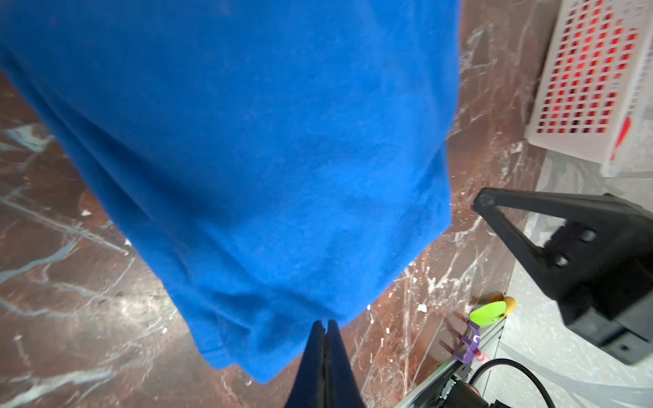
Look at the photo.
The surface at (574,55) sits 0.334 metres from the camera.
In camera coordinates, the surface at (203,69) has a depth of 0.104 metres.
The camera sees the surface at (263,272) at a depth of 0.138 metres.
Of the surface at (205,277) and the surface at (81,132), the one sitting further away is the surface at (205,277).
